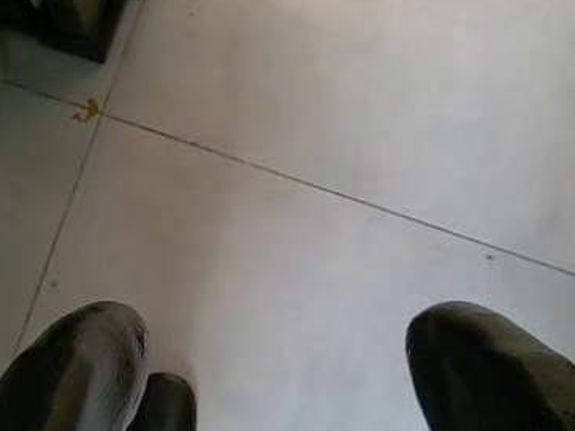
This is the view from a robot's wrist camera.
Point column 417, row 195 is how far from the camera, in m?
0.715 m.
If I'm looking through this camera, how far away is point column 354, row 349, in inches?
26.9 in.
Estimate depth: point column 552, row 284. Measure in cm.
72.1 cm.
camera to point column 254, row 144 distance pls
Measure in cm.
70.0 cm.
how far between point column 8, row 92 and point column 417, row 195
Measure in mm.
457 mm.
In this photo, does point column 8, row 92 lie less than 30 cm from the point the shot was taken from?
No.
